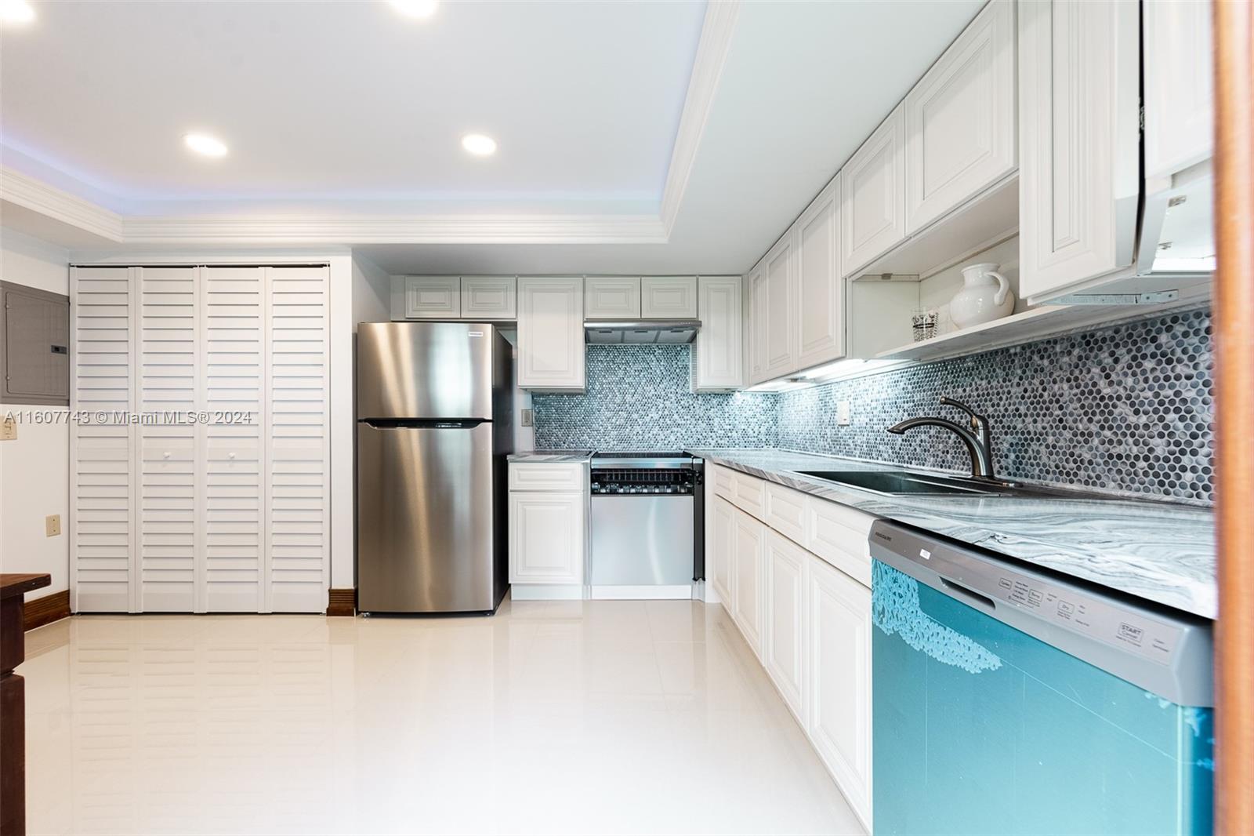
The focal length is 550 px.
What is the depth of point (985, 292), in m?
1.622
